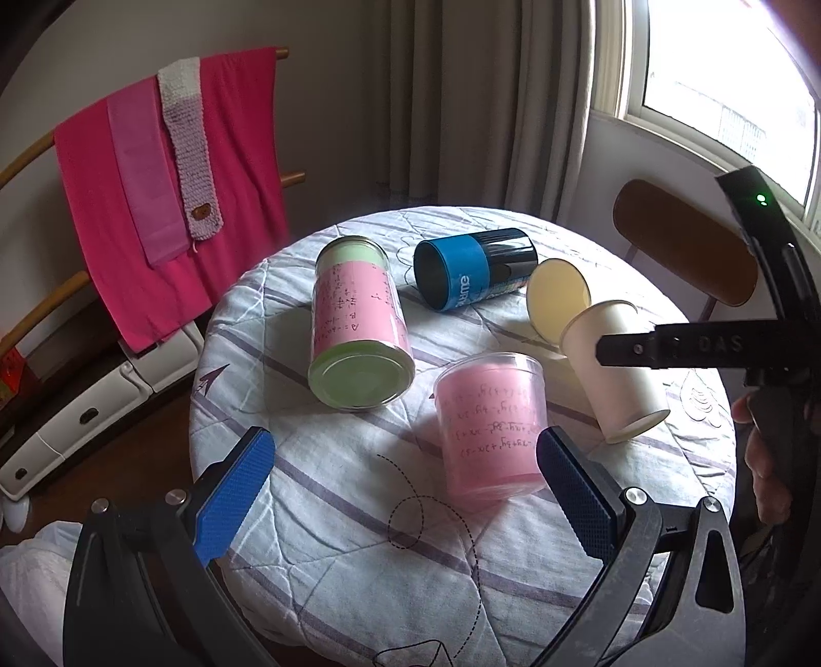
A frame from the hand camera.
### Is the blue-black can more than 1 in in width? Return JSON.
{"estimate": true}

### Which one is deeper in the image, the white paper cup near [628, 399] or the blue-black can? Return JSON.
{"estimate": "blue-black can"}

